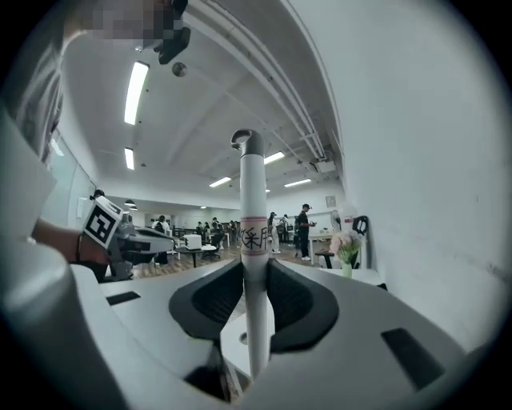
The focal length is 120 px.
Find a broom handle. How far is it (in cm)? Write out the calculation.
Location: (254, 181)
Edges: (241, 254), (268, 252)
Apparent size = √((268 - 241)² + (254 - 252)²) = 27 px
Real size ≈ 2.3 cm
Depth = focal length · real size / apparent size = 120 · 2.3 / 27 = 10.2 cm
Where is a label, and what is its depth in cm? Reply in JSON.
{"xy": [254, 238], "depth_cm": 9.5}
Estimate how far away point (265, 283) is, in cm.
9.2
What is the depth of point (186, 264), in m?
3.213
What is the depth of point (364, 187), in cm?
84.7
